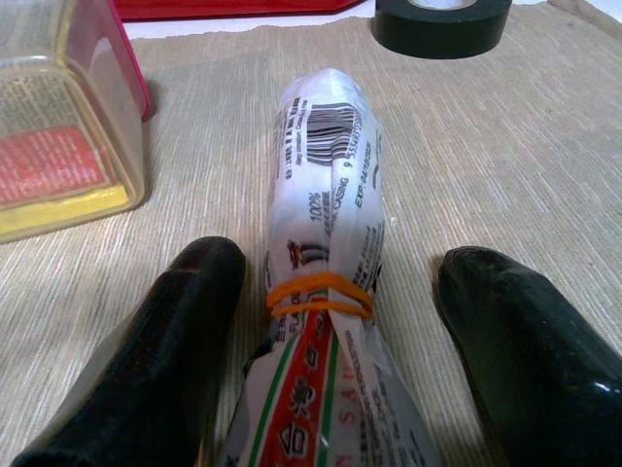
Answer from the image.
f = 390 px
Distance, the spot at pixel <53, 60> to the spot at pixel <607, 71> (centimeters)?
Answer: 21.1 cm
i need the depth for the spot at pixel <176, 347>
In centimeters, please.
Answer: 6.2 cm
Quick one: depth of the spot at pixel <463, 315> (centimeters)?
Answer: 8.8 cm
